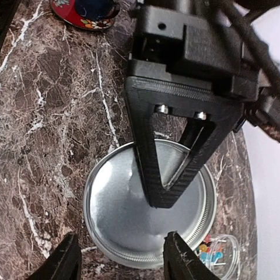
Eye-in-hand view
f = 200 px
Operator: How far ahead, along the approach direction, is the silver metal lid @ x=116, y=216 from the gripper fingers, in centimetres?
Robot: Ignoring sideways offset, the silver metal lid @ x=116, y=216 is ahead of the fingertips along the gripper's pointing direction by 2.7 centimetres.
